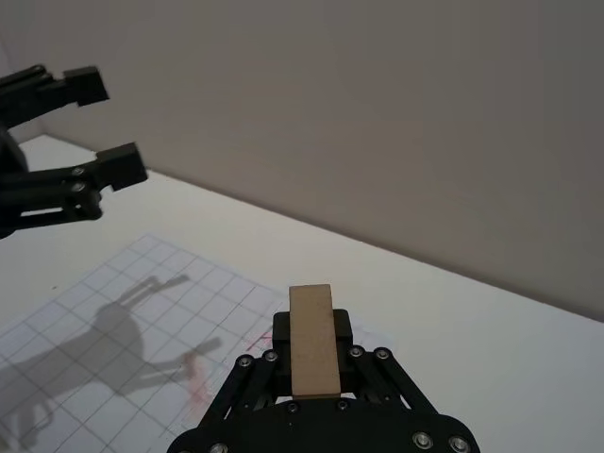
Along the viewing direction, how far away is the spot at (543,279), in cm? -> 33.5 cm
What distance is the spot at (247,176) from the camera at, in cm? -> 45.6 cm
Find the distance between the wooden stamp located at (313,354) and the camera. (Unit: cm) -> 14.0 cm
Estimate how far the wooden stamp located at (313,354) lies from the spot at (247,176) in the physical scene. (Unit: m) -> 0.342 m
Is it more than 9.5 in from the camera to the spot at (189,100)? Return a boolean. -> True
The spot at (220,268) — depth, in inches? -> 15.1 in
